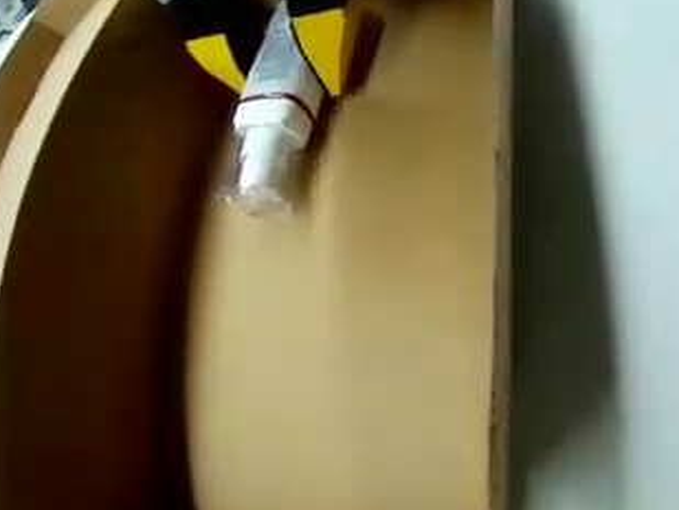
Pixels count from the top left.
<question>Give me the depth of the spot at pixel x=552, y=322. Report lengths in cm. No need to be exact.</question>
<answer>Roughly 14 cm.</answer>
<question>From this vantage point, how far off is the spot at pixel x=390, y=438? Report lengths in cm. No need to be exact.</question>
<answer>Roughly 15 cm.</answer>
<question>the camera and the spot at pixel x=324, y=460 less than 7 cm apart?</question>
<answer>No.</answer>
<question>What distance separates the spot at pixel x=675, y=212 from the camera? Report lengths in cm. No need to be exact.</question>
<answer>Roughly 14 cm.</answer>
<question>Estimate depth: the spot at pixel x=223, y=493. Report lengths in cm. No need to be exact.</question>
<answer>Roughly 17 cm.</answer>
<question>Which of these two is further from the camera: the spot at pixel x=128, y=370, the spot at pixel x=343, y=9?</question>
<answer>The spot at pixel x=128, y=370.</answer>
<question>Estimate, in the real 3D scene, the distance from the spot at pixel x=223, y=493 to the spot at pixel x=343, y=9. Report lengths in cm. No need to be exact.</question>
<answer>Roughly 19 cm.</answer>
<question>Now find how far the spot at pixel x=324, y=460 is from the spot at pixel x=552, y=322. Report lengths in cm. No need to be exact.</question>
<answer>Roughly 9 cm.</answer>
